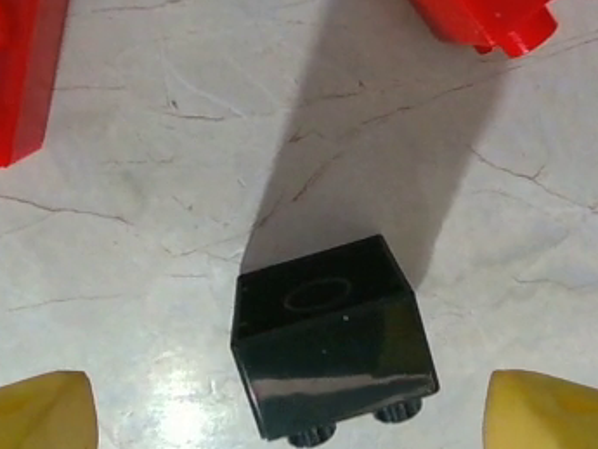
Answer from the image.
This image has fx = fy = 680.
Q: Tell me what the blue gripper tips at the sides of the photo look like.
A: The gripper tips are yellow, not blue.
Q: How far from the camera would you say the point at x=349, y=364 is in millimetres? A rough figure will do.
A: 114
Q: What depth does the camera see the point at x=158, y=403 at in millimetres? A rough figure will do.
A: 150
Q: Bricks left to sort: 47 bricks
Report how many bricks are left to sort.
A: 47 bricks
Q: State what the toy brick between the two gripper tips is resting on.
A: It is resting on a pale, veined surface that looks like marble.
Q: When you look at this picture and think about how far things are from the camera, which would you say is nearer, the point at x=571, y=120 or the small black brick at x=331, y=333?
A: small black brick at x=331, y=333
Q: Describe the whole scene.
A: A dark toy brick with round studs lies on its side on a pale, marble-like surface with thin reddish-brown veins. Parts of red plastic pieces show at the top edge and upper left, and two yellow gripper tips reach in from the lower left and right. A broad shadow stretches up from the dark brick, and a bright light reflects off the surface.
